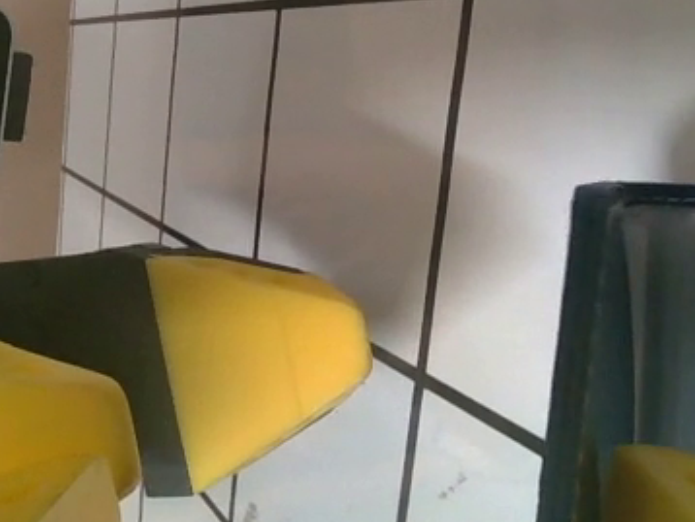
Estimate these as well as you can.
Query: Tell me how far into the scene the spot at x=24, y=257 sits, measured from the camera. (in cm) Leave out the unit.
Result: 57
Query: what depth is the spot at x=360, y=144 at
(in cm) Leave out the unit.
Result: 23
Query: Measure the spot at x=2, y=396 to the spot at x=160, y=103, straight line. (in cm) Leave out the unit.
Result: 29
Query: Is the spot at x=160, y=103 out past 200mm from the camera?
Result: yes
